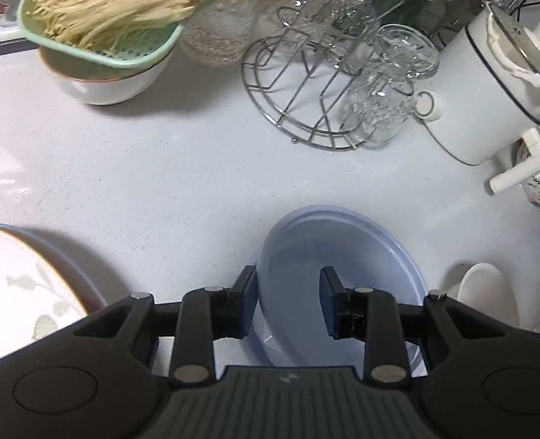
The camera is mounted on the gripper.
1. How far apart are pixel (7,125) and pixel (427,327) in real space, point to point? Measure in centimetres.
32.5 centimetres
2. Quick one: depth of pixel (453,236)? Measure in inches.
14.0 inches
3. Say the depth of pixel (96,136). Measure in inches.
9.7 inches
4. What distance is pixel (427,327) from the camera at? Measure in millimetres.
89 millimetres
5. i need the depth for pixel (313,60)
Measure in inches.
14.6 inches
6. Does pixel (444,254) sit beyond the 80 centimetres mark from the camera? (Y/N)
N
